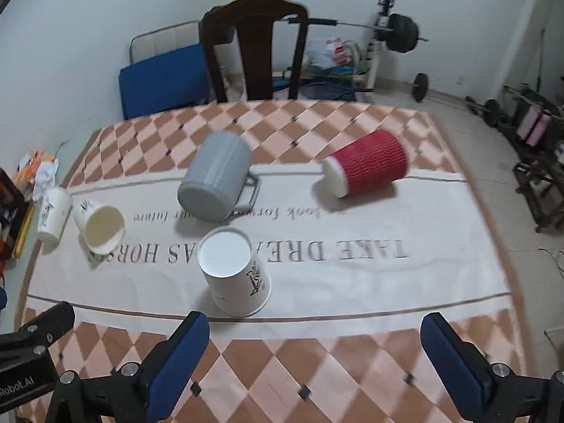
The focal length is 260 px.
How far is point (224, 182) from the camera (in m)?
0.30
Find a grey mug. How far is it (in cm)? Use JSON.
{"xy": [217, 182], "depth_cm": 28.8}
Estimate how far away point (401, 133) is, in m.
0.48
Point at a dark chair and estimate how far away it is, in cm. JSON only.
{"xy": [255, 57], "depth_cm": 79.4}
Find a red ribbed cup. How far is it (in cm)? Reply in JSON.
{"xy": [366, 164], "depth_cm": 32.8}
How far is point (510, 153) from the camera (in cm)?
179.9
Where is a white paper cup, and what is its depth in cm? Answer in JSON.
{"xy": [235, 277], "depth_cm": 21.8}
